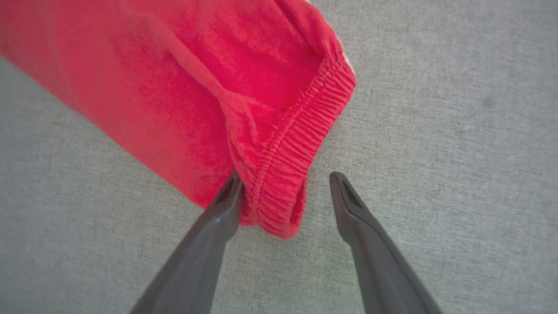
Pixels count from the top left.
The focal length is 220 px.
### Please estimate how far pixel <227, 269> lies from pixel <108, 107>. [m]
approximately 0.128 meters

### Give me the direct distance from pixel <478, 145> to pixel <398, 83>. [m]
approximately 0.056 meters

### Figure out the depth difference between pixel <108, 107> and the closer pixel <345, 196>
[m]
approximately 0.052 meters

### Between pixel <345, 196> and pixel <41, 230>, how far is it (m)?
approximately 0.197 meters

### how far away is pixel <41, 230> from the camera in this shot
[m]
approximately 0.137 meters

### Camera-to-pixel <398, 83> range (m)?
approximately 0.123 meters

